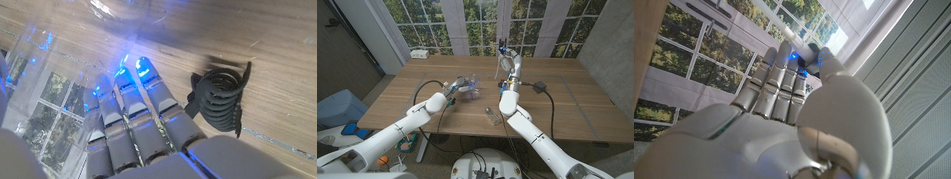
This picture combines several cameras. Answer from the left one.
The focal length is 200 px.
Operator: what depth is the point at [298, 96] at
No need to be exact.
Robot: 18 cm.
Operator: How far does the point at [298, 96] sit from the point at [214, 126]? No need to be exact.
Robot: 8 cm.
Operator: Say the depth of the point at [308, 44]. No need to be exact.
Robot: 13 cm.
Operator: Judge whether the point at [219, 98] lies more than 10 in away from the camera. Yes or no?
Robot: No.
